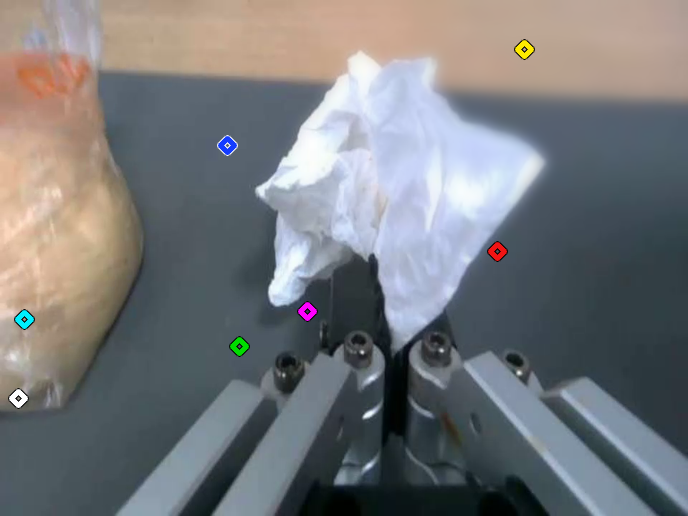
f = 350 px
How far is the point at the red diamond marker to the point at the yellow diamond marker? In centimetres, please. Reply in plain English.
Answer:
The straight-line distance between the point at the red diamond marker and the point at the yellow diamond marker is 16.9 centimetres.
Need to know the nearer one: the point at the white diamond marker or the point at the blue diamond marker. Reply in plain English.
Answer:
From the camera's viewpoint, the closer of the point at the white diamond marker and the point at the blue diamond marker is the point at the white diamond marker.
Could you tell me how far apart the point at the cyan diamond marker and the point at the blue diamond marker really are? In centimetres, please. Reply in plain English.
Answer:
The estimated distance from the point at the blue diamond marker to the point at the cyan diamond marker is 10.4 centimetres.
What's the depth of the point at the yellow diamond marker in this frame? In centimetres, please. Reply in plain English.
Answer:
The camera is separated from the point at the yellow diamond marker by 25.3 centimetres.
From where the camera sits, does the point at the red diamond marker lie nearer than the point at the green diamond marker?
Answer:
nope
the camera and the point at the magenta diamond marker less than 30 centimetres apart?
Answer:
yep
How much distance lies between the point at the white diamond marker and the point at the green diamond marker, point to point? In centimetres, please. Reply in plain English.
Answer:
The point at the white diamond marker and the point at the green diamond marker sit about 6.3 centimetres from each other.
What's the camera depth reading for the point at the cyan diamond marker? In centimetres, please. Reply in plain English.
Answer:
From where the picture was taken, the point at the cyan diamond marker is about 9.7 centimetres away.
